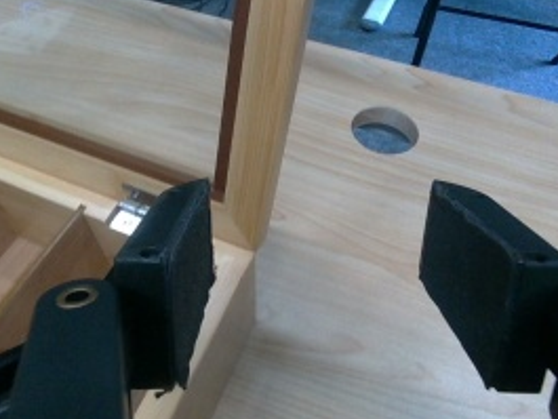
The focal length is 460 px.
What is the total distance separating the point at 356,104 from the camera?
355mm

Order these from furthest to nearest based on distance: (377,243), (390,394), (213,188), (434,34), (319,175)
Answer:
(434,34)
(319,175)
(377,243)
(390,394)
(213,188)

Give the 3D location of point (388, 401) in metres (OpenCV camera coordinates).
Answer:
(0.054, 0.095, 0.230)

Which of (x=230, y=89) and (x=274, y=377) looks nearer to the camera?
(x=230, y=89)

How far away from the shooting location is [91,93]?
353 millimetres

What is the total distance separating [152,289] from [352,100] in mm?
314

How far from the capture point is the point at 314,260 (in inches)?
10.81

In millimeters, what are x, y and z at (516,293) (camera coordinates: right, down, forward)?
(37, 13, 72)

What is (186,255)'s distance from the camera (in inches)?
3.15

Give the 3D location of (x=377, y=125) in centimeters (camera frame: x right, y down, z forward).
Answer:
(7.8, -6.7, 36.0)

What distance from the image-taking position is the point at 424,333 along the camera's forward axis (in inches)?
9.87

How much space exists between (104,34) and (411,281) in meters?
0.331

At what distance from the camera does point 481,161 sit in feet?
1.066

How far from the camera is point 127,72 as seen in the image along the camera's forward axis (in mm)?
369

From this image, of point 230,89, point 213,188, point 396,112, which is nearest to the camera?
point 230,89

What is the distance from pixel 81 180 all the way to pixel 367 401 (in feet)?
0.570

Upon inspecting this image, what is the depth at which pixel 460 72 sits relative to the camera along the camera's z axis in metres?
1.310

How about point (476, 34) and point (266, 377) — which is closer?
point (266, 377)

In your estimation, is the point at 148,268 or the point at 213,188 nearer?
the point at 148,268

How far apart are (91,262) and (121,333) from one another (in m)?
0.175

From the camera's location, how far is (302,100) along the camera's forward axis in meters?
0.357

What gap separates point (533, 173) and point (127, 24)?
0.359 metres

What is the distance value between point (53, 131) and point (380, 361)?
7.76 inches
